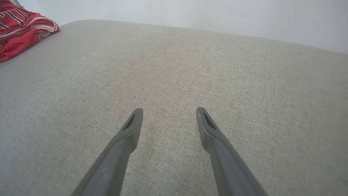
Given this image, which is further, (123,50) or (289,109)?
(123,50)

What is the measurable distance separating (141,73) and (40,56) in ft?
0.836

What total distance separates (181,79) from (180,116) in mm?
61

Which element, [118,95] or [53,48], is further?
[53,48]

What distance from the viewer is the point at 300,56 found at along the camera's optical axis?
0.680 feet

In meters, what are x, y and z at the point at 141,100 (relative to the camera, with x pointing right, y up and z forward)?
(-0.041, 0.009, 0.164)

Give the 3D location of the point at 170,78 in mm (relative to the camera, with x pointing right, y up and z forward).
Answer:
(-6, 41, 185)

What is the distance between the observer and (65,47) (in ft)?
0.914

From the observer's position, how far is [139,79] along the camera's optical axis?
0.187m

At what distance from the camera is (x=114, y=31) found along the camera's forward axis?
0.316m

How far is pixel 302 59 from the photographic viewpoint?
20.1 centimetres

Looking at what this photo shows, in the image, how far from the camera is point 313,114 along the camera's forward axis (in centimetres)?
13.5

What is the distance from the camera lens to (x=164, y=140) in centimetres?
13.1

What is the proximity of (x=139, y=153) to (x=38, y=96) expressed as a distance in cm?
19.1

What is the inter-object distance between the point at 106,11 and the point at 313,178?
78.7cm

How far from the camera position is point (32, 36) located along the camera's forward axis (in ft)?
1.030

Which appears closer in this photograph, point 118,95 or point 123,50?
point 118,95
